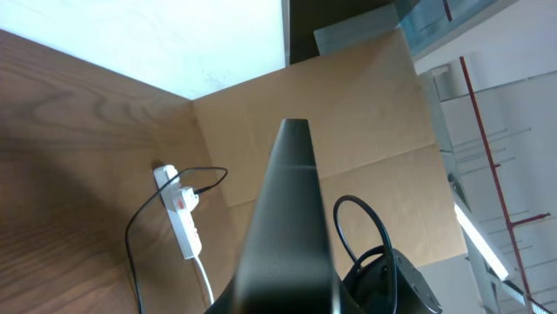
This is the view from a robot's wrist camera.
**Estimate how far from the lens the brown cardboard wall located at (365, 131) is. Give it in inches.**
38.8 in

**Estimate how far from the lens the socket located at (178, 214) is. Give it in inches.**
23.4 in

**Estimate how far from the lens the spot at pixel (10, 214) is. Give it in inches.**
11.2 in

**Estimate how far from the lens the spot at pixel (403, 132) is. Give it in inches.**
38.4 in

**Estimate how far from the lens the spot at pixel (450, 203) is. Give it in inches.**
38.7 in

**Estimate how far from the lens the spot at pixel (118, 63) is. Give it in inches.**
21.2 in

